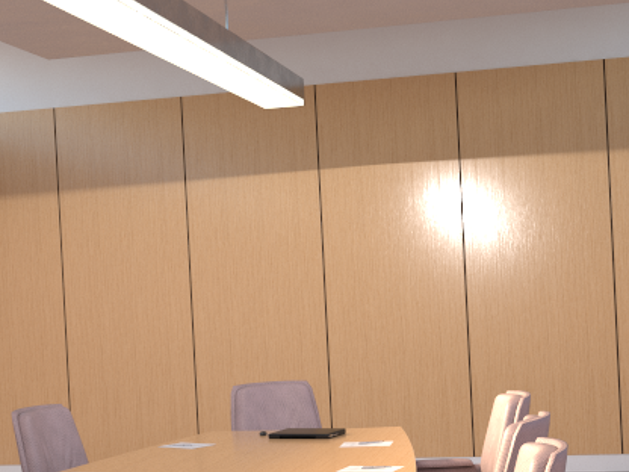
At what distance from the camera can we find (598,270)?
10008 mm

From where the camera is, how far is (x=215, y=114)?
10639mm

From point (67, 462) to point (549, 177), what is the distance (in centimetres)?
482

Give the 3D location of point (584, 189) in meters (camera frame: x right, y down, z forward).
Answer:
(1.99, -0.34, 10.04)

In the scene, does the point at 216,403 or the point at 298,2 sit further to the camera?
the point at 216,403

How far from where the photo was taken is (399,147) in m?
10.3

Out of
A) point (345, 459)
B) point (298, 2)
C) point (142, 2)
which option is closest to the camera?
point (142, 2)

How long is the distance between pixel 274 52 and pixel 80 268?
234 centimetres

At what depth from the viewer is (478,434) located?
10.2 metres

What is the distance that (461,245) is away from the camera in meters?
10.2

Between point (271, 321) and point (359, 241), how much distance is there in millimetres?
935

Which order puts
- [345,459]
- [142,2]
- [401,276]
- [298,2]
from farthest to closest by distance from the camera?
[401,276] → [298,2] → [345,459] → [142,2]

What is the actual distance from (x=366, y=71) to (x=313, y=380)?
2.42 meters

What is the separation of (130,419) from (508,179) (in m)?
3.54

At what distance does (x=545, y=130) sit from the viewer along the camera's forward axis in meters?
10.1

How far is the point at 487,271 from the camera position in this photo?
10.2m

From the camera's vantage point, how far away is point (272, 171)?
415 inches

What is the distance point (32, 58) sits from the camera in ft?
36.0

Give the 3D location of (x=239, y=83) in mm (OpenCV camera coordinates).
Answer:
(-333, -671, 5969)

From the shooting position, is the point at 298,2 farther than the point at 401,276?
No

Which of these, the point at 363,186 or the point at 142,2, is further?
the point at 363,186

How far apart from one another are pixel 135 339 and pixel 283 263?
1.37 m

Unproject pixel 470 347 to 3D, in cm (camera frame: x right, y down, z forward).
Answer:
(118, 84, 1019)
